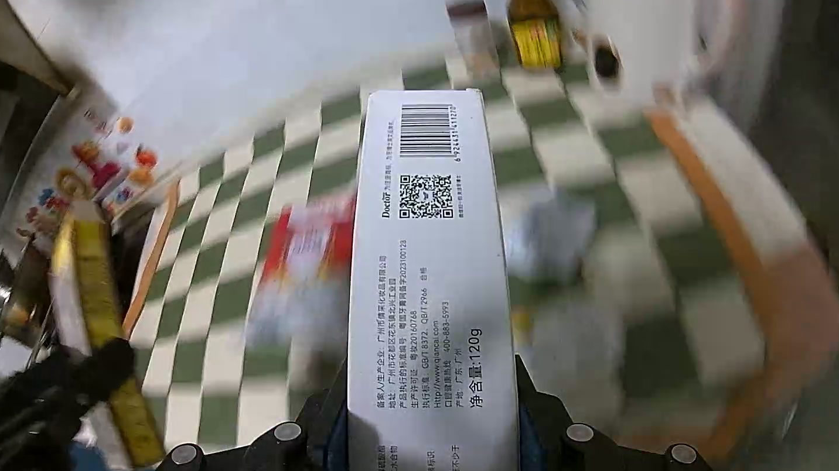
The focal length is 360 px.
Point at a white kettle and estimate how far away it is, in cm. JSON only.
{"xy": [641, 14], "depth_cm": 24.6}
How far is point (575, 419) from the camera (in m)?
0.211
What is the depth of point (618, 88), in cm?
33.4
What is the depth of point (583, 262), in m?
0.260
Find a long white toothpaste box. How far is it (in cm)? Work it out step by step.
Location: (430, 284)
Opposite edges: (346, 366), (513, 359)
Size in pixels = sqrt((513 - 346)^2 + (366 - 359)^2) = 167 px
Actual size: about 4.4 cm
Depth = focal length * actual size / size in pixels = 360 * 4.4 / 167 = 9.5 cm
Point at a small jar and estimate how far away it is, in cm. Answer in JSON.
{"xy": [471, 32], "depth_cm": 39.8}
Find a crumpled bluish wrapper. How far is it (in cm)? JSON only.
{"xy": [553, 237], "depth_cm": 27.8}
